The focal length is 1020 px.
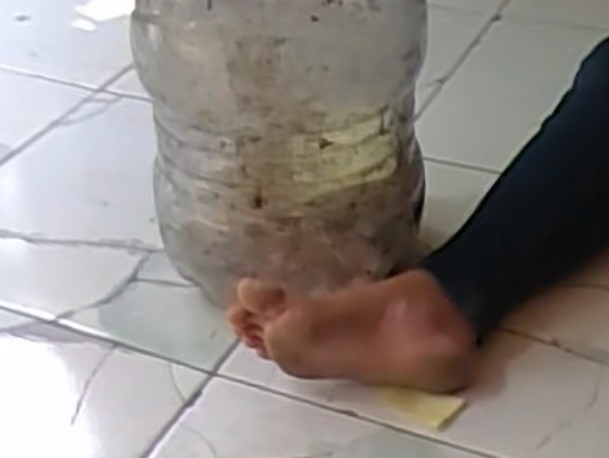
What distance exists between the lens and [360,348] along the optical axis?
81.4 centimetres

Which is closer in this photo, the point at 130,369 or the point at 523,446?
the point at 523,446

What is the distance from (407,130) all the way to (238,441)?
0.966 ft

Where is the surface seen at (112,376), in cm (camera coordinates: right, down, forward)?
(-16.5, 12.7, 88.5)

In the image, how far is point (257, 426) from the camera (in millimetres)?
816

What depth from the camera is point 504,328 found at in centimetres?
90.2

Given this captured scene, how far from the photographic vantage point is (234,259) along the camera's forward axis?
0.873 m

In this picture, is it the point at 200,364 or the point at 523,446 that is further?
the point at 200,364

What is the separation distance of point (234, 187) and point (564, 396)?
1.046 feet

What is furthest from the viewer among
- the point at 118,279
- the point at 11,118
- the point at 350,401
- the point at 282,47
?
the point at 11,118

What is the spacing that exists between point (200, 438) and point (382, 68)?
32.5cm

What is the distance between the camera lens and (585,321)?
35.25 inches

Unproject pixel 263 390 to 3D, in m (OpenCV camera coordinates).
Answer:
(-0.034, 0.134, 0.848)

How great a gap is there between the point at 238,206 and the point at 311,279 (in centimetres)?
12.6

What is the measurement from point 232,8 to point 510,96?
538 millimetres

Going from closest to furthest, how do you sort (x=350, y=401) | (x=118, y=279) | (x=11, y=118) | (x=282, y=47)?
1. (x=282, y=47)
2. (x=350, y=401)
3. (x=118, y=279)
4. (x=11, y=118)

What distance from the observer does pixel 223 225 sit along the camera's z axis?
0.856m

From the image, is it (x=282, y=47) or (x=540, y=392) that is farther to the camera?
(x=540, y=392)

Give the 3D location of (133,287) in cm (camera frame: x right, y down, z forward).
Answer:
(-16.4, 5.6, 98.6)

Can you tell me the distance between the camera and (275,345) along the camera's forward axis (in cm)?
81.3

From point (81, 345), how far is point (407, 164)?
33.3 cm

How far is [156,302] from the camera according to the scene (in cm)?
96.2

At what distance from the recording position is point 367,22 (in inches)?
31.14
